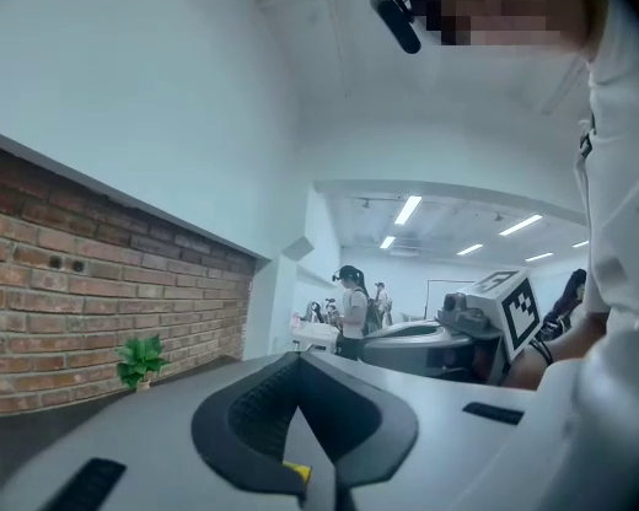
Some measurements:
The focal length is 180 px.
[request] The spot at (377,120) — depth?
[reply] 1.504 m
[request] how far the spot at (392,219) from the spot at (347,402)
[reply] 4.654 m
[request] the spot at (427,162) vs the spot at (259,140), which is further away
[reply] the spot at (427,162)
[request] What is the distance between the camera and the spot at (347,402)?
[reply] 0.066 m
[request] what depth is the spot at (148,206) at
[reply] 0.427 m
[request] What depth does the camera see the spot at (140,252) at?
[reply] 0.489 m
